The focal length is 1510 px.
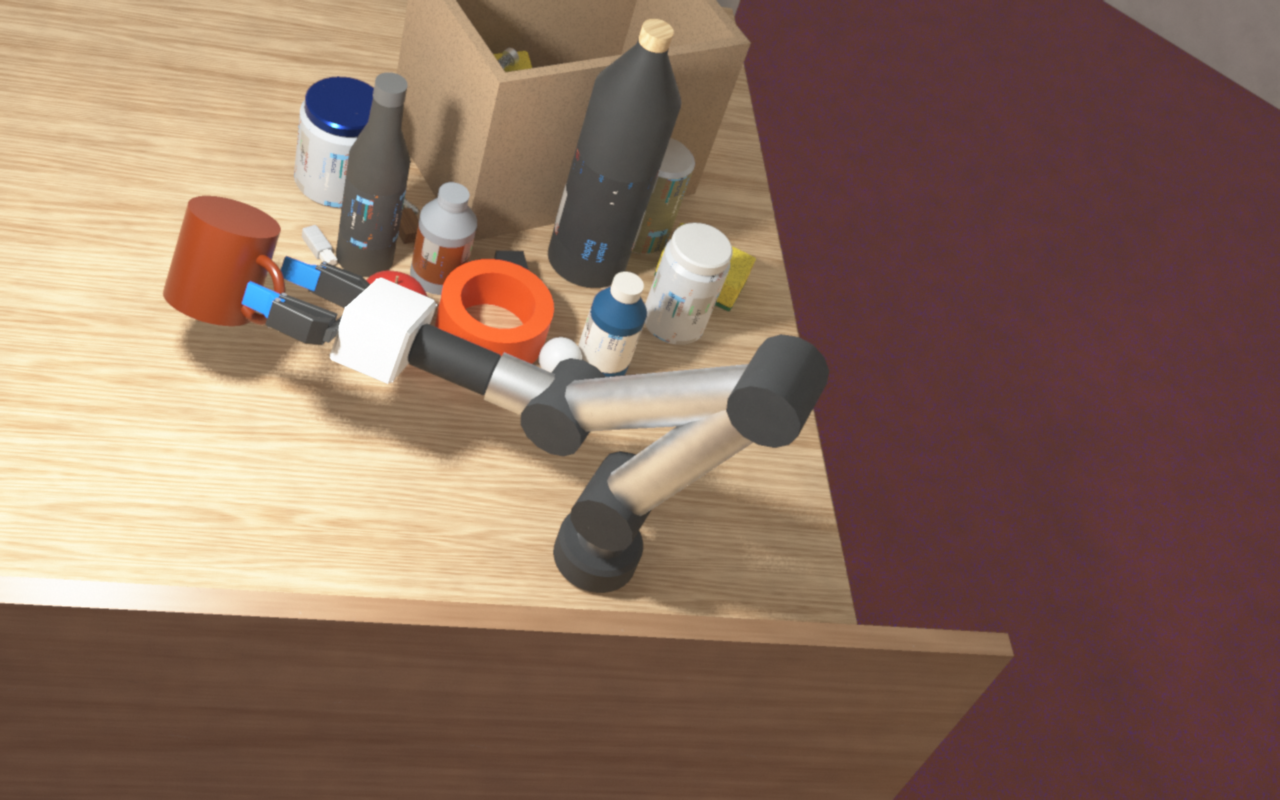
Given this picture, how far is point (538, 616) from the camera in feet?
3.531

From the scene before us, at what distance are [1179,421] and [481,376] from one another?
173.2 centimetres

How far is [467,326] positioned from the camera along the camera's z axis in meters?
1.484

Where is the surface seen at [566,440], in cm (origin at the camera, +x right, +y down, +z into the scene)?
(-6.4, 3.6, 132.8)

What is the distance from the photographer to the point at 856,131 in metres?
2.981

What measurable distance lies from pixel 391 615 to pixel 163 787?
1.004 feet

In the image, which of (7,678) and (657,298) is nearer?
(7,678)

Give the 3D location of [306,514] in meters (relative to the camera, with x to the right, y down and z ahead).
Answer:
(-0.299, 0.103, 1.358)

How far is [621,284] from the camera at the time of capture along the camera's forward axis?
58.01 inches

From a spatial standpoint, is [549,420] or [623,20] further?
[623,20]

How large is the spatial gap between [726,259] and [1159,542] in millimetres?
1271

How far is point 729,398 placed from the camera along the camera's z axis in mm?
1147

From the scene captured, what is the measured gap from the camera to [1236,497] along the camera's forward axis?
2.585 meters

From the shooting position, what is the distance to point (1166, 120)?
3.280 metres

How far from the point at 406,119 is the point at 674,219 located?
0.317m

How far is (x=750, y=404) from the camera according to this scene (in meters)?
1.141

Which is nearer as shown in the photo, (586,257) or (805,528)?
(805,528)
